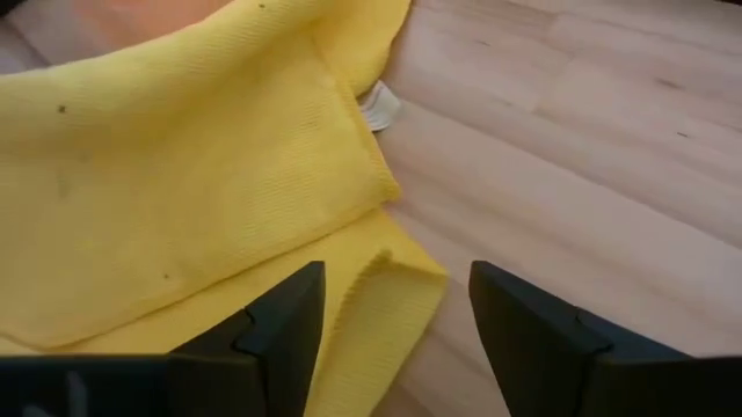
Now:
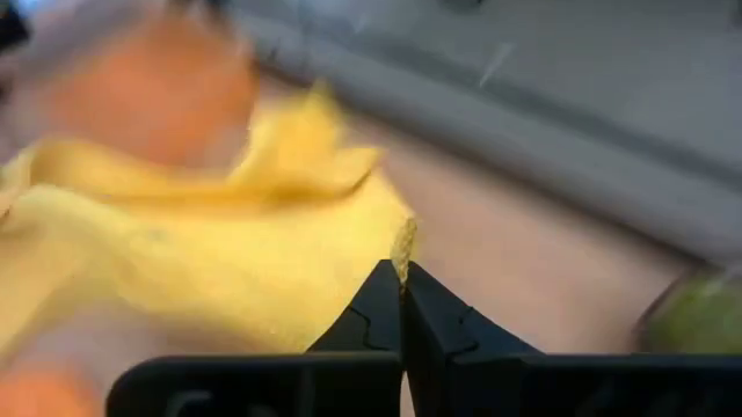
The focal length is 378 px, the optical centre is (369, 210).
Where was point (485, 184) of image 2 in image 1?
out of view
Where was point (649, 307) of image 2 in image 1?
out of view
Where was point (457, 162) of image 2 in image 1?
out of view
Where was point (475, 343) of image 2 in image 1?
on the gripper
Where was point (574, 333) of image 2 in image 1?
out of view
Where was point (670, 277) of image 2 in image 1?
out of view
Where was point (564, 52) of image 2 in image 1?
out of view
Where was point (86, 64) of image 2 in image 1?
out of view
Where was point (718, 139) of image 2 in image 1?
out of view
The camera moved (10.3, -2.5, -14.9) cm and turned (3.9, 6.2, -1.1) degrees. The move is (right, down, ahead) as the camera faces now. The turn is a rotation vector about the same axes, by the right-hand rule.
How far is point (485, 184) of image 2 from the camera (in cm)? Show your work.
In image 1: out of view, so can't triangulate
Depth ≈ 33.8 cm
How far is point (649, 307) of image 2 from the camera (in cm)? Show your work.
In image 1: out of view, so can't triangulate
Depth ≈ 26.5 cm
